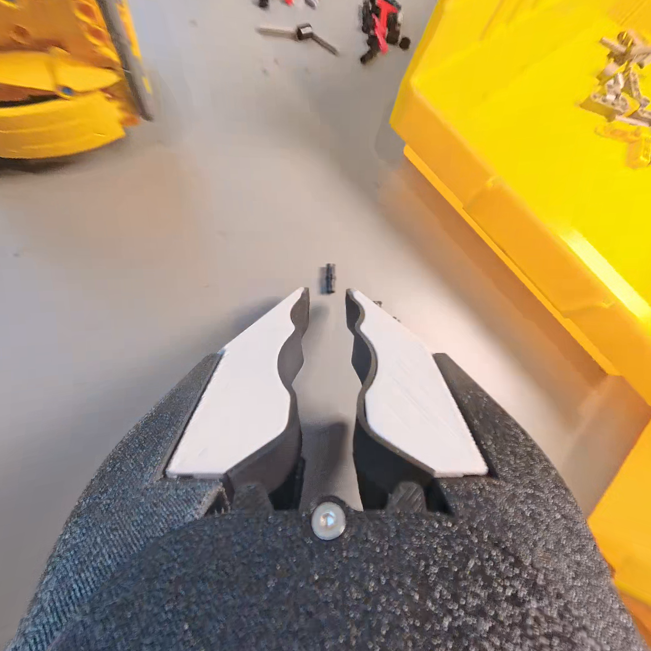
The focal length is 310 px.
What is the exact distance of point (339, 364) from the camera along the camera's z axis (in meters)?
0.16

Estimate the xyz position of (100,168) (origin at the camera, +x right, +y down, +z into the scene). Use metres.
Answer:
(-0.119, -0.084, 0.164)

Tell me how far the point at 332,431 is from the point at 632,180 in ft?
0.91

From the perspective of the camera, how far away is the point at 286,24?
0.20m

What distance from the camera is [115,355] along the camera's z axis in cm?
14.6

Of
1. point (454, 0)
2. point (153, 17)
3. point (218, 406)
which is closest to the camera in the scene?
point (218, 406)

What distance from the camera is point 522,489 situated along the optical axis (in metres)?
0.06

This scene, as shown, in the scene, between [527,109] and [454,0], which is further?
[527,109]

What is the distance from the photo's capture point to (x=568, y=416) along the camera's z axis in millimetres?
173

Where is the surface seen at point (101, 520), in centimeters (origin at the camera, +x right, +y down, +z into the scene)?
(-4.0, 3.5, 5.6)

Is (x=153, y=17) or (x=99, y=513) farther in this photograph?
(x=153, y=17)

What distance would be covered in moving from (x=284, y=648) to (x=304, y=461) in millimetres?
110

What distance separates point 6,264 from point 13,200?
34 mm

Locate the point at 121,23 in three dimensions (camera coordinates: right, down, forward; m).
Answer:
(-0.072, -0.108, 0.109)

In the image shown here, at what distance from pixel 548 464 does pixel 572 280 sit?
0.12 metres

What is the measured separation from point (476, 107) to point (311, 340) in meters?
0.20

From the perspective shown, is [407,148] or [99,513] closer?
[99,513]

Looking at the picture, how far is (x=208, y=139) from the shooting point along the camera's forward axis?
6.99 inches

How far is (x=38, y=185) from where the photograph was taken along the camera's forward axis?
0.517ft

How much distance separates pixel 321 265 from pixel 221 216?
6.1 centimetres

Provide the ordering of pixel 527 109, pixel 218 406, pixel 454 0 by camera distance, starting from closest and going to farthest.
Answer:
1. pixel 218 406
2. pixel 454 0
3. pixel 527 109

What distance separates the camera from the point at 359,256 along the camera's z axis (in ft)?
0.58

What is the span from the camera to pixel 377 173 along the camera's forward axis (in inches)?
7.47
